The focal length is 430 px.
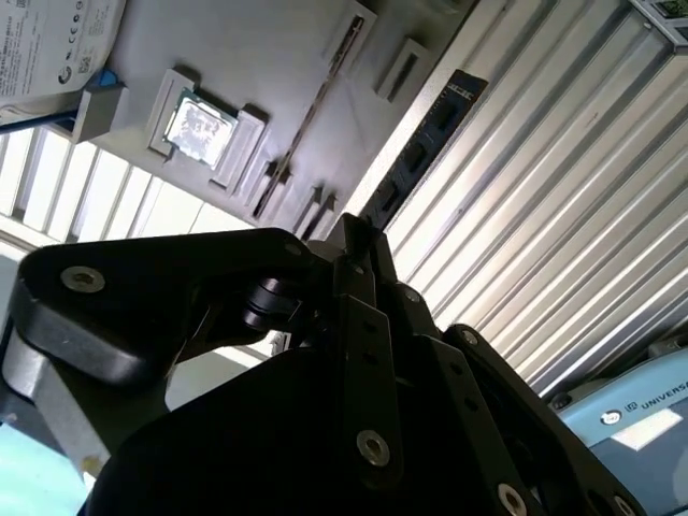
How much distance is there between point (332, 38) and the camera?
248 mm

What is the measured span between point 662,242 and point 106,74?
1.310ft

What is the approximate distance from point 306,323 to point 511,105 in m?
0.232

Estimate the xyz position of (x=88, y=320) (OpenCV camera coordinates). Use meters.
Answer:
(-0.040, 0.010, 0.066)

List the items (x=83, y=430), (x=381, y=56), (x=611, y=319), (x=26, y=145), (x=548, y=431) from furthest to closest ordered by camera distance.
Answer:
(x=611, y=319) → (x=26, y=145) → (x=381, y=56) → (x=548, y=431) → (x=83, y=430)

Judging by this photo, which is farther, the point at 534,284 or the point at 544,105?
the point at 534,284

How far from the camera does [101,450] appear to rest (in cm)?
6.0

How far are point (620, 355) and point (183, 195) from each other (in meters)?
0.385

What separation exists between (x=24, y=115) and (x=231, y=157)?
10.8 centimetres

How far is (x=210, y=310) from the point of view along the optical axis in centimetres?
9.3

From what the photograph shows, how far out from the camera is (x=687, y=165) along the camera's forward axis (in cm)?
28.8

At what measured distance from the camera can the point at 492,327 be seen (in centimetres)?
35.5

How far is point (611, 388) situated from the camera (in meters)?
0.339

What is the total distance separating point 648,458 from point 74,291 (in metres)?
0.484

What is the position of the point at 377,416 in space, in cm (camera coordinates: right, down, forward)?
(0.6, 2.6, 6.8)

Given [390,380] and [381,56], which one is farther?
[381,56]

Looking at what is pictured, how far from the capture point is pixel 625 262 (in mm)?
324

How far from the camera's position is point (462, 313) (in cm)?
34.9

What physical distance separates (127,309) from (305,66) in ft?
0.729

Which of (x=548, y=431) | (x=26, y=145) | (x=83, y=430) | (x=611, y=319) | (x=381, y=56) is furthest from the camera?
(x=611, y=319)

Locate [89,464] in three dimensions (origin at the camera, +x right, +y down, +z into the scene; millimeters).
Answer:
(-37, 31, 62)

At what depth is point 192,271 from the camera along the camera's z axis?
8.6cm

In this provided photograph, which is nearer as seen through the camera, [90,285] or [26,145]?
[90,285]
